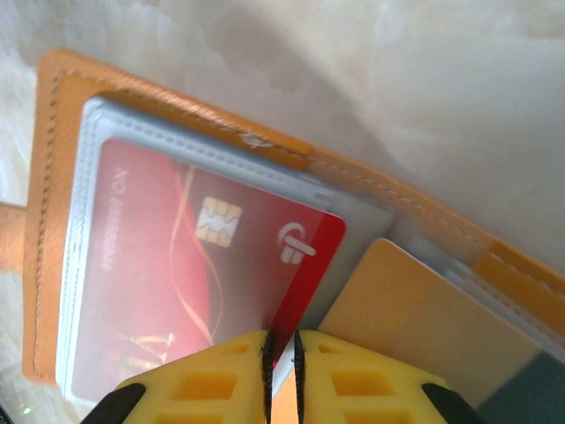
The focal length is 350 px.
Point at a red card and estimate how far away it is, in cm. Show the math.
Pixel: (199, 252)
Edge pixels: (86, 267), (309, 296)
Size in the image = √((309 - 86)² + (296 - 267)²) = 225 px
Physical size ≈ 5.6 cm
Depth = focal length × physical size / size in the image = 350 × 5.6 / 225 = 8.7 cm
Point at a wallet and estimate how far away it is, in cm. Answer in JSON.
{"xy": [510, 284], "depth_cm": 6.6}
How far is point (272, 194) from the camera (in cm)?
7.5
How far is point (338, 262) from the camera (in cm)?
8.0
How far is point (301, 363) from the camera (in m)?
0.082
